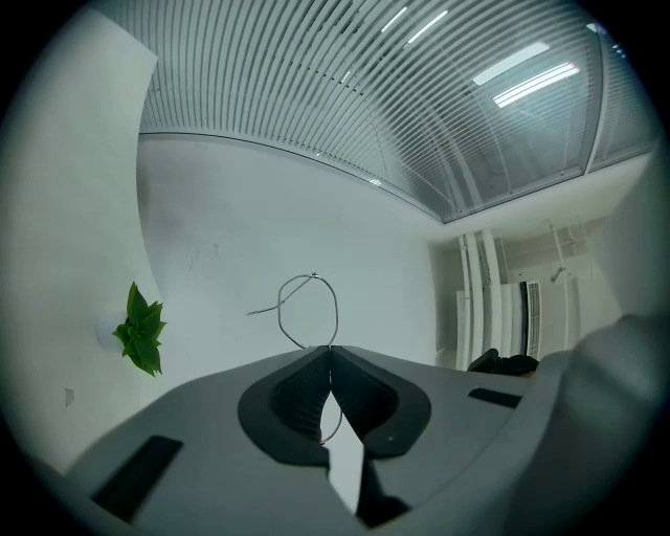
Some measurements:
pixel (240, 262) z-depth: 572 mm
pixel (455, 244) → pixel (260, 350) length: 1631 mm
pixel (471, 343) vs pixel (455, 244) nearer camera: pixel (471, 343)
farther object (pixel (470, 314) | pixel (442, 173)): pixel (470, 314)
